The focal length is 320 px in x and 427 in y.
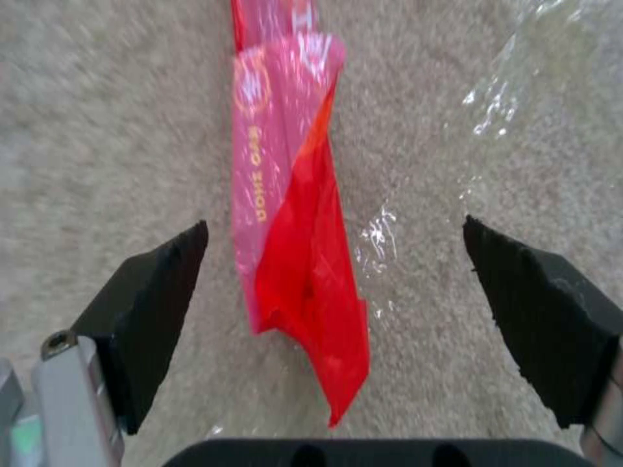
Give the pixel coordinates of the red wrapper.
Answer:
(294, 214)

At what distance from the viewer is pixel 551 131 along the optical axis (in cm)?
17.7

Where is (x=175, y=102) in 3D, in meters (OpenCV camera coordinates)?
(-0.061, -0.044, 0.140)

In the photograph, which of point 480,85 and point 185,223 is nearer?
point 185,223

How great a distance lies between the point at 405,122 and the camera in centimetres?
16.1

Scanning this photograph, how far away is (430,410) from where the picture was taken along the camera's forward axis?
6.35 inches

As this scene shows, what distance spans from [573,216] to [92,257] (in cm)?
24.8

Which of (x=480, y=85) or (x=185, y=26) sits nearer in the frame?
(x=185, y=26)

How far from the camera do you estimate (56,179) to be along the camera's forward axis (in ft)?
0.43

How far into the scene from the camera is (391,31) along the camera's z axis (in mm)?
160

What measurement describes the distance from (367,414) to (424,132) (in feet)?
0.37

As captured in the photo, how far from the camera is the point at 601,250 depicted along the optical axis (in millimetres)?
182

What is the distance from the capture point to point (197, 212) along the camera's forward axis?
0.14 m

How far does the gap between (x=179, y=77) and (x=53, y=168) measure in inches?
2.34

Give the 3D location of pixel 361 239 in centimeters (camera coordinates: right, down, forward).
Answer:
(2.4, 0.3, 15.9)

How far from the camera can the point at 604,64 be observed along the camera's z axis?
183mm
